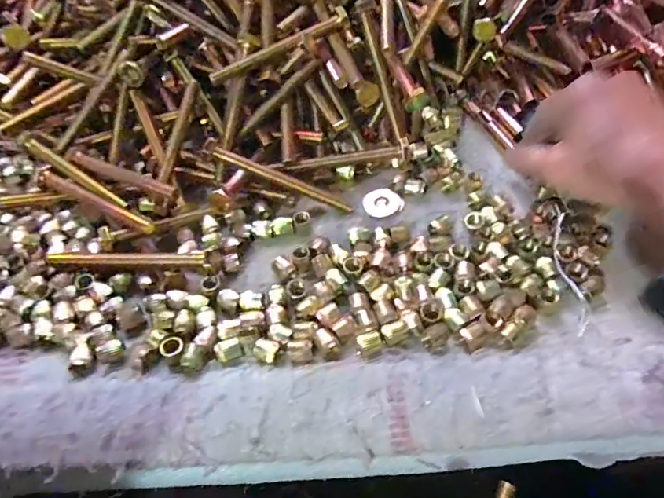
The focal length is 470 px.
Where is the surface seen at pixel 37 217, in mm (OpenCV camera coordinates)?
(-204, -21, 329)

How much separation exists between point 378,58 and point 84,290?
0.817 ft

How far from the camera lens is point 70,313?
0.923 feet

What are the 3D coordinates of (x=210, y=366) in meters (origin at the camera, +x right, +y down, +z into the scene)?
(-0.066, 0.064, 0.259)

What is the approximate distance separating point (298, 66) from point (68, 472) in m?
0.285

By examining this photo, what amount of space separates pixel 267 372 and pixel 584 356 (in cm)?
16.7

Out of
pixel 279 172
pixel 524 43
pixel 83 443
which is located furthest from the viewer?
pixel 524 43

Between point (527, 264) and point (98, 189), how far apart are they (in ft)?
0.920

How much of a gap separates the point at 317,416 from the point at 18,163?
0.306 metres

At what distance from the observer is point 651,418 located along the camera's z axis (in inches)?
8.95

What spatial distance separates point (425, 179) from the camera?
1.078ft

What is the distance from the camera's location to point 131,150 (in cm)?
36.3

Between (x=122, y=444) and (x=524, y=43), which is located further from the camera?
(x=524, y=43)

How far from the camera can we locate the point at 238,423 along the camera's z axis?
0.785 ft

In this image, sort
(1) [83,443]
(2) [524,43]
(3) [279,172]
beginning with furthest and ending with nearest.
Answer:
1. (2) [524,43]
2. (3) [279,172]
3. (1) [83,443]

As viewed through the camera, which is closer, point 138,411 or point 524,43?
point 138,411

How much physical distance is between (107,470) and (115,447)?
11 mm

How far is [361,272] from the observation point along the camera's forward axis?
0.286 m

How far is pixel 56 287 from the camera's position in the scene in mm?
289

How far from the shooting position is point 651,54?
306 mm

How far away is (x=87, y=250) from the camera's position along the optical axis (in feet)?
1.012

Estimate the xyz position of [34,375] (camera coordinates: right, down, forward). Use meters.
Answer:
(-0.162, 0.069, 0.260)
